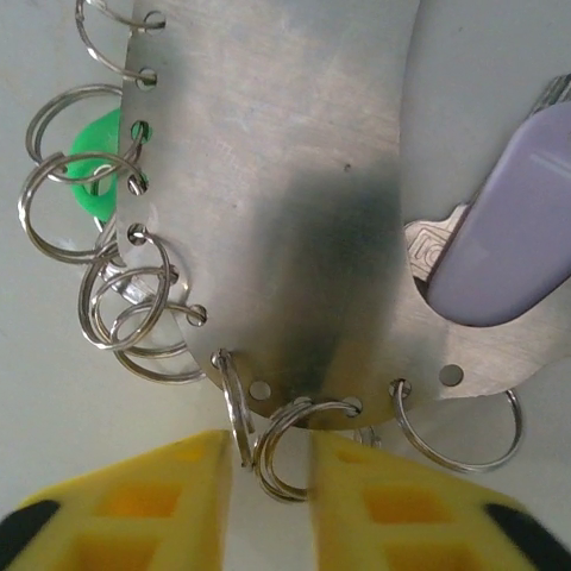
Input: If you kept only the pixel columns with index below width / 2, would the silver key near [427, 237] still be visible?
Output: No.
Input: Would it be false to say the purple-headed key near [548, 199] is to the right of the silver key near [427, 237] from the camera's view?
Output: No.
